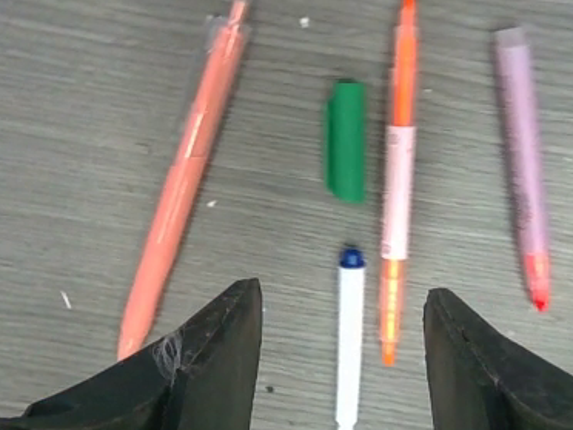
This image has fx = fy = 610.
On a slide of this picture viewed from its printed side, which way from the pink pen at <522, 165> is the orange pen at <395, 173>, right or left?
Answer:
left
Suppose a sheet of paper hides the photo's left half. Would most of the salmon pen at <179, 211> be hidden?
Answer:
yes
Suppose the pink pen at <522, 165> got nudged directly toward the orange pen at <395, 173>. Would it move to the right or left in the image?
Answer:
left
